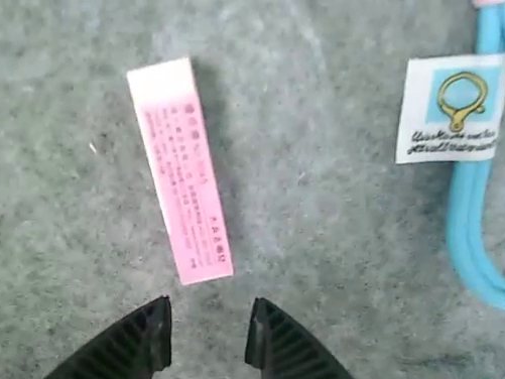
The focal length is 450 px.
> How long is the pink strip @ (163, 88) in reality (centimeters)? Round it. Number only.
6
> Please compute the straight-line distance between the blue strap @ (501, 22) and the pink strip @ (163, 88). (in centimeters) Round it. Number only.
10
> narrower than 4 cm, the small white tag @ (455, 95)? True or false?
true
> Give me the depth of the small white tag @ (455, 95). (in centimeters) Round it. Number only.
13
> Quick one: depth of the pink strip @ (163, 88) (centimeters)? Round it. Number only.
12
